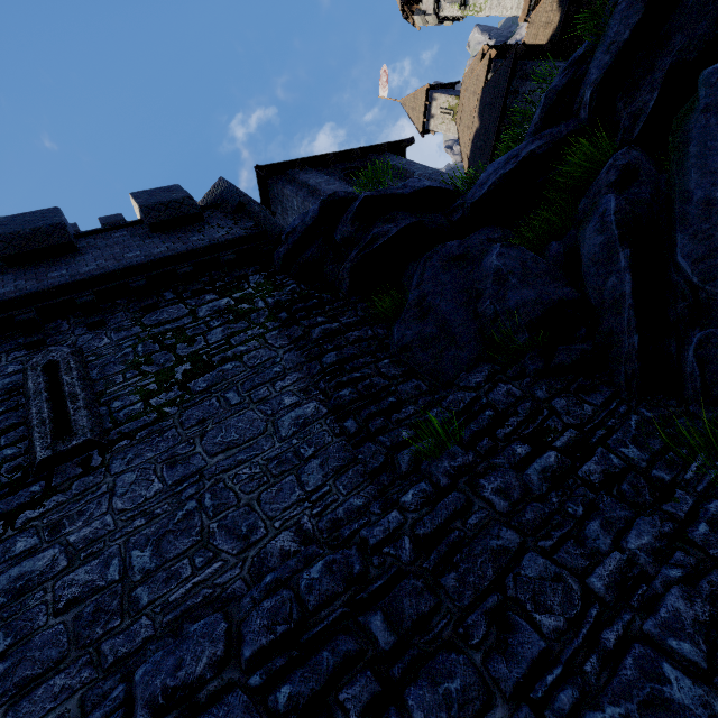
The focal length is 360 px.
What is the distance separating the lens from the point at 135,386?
5.93 m

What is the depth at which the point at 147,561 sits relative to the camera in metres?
4.03

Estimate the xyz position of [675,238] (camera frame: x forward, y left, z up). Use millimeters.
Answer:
(5109, -4511, 1716)

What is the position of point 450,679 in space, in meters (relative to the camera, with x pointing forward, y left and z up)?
(2.98, -0.76, -2.66)

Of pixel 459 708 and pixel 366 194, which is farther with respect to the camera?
pixel 366 194

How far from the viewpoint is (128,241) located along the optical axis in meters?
8.87

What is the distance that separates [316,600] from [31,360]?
634cm

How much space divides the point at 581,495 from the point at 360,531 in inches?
99.4

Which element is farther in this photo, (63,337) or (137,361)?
(63,337)

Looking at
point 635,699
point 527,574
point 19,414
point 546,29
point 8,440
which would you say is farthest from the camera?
point 546,29

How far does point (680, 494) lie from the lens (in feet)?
12.7

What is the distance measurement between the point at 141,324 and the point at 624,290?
8.34 meters

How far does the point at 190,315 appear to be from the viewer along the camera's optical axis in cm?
735

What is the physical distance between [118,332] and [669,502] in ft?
28.9

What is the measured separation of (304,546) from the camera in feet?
13.6

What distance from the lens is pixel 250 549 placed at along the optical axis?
4.13m

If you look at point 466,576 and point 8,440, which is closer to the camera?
point 466,576

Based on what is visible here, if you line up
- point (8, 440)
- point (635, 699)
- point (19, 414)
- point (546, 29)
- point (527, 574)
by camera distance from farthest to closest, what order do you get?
point (546, 29)
point (19, 414)
point (8, 440)
point (527, 574)
point (635, 699)

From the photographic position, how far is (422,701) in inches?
112

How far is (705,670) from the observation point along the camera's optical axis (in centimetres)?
284

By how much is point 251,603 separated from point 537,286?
5.75 meters

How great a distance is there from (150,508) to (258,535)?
1.44 meters

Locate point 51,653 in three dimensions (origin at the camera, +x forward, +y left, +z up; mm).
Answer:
(3441, 2952, -2823)
